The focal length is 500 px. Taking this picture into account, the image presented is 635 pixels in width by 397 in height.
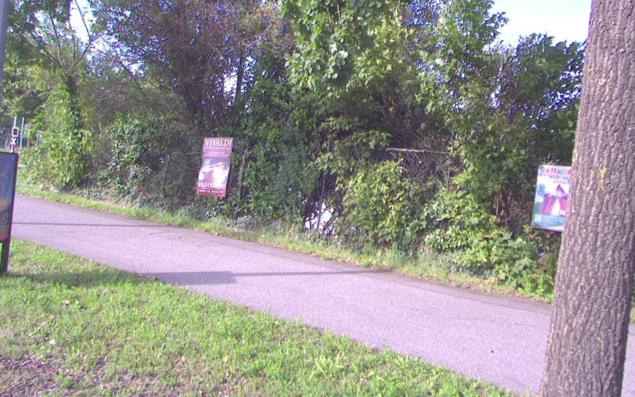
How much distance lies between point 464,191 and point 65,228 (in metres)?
6.64

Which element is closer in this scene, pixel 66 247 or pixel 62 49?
pixel 66 247

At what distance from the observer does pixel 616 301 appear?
6206 mm

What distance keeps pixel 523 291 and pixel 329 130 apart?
4.43 m

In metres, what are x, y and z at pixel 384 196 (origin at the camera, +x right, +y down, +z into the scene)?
(1.08, -0.03, 8.01)

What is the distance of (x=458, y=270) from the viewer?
7.36 metres

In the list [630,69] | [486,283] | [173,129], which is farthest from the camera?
[173,129]

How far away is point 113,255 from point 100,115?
9.78 metres

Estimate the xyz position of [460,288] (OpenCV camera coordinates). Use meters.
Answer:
(1.95, 1.18, 6.79)

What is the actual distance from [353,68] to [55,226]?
667 centimetres

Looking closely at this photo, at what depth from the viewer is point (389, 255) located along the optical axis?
8003 millimetres

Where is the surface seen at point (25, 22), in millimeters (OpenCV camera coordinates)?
(-4750, -2769, 8386)

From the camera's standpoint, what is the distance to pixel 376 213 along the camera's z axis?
8.03 m

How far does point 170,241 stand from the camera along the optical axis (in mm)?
8456

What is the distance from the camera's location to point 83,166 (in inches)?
504

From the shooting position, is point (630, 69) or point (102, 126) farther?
point (102, 126)

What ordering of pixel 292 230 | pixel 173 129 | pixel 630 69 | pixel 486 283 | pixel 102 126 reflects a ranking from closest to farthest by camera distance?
1. pixel 630 69
2. pixel 486 283
3. pixel 292 230
4. pixel 173 129
5. pixel 102 126

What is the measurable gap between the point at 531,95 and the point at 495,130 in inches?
36.7

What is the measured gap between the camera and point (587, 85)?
202 centimetres

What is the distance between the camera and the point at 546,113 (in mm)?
6800

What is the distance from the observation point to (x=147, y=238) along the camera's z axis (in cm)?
860

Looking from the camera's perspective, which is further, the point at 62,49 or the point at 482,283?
the point at 62,49

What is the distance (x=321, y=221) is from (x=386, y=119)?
2.70m
